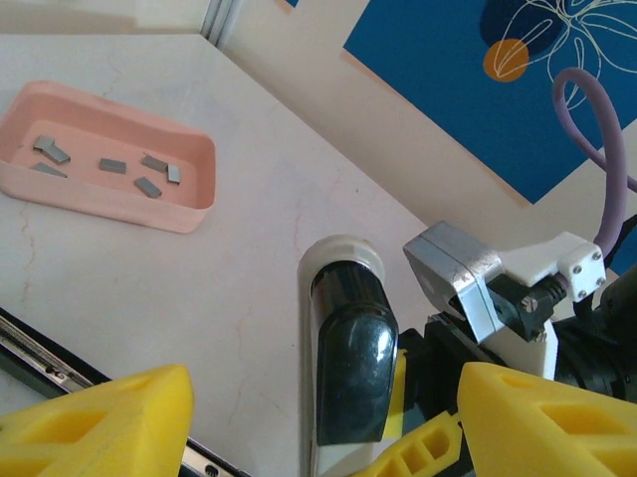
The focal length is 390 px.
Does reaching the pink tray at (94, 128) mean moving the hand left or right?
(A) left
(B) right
A
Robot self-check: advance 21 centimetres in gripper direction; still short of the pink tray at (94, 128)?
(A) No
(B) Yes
B
